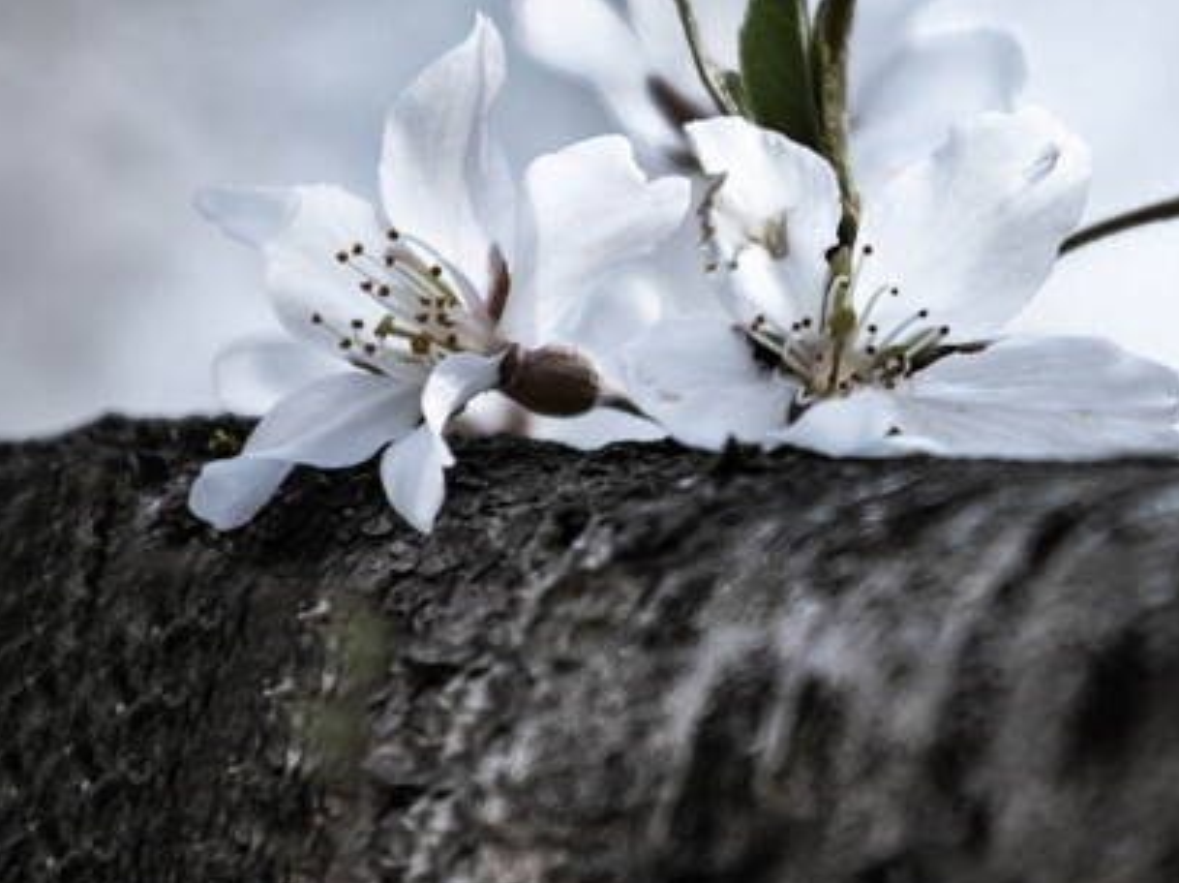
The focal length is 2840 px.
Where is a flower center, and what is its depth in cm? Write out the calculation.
Position in the image: (852, 335)
Edges: (765, 352), (948, 323)
Size in pixels = √((948 − 765)² + (352 − 323)²) = 185 px
Physical size ≈ 1.1 cm
Distance = focal length × physical size / size in pixels = 2840 × 1.1 / 185 = 16.9 cm
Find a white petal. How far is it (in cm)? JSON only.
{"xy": [1043, 405], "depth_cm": 16.7}
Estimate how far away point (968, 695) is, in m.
0.132
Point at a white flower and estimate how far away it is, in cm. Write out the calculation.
Position in the image: (898, 306)
Edges: (660, 323), (1177, 376)
Size in pixels = √((1177 − 660)² + (376 − 323)²) = 520 px
Physical size ≈ 3.0 cm
Distance = focal length × physical size / size in pixels = 2840 × 3.0 / 520 = 16.4 cm
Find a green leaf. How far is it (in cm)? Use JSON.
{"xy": [843, 30], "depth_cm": 17.3}
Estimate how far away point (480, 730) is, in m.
0.147
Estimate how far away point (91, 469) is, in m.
0.173
